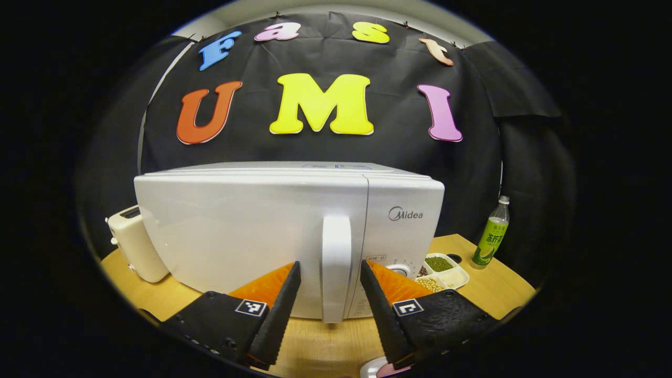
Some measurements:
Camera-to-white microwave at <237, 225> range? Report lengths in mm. 120 millimeters.
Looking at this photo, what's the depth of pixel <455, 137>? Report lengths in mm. 486 millimeters.
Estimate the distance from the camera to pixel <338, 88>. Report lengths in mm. 468 millimeters.
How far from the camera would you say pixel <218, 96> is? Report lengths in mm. 420 millimeters.
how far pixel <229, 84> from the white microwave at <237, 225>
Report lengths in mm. 663 millimeters.
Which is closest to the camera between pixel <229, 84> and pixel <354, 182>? Pixel <354, 182>.
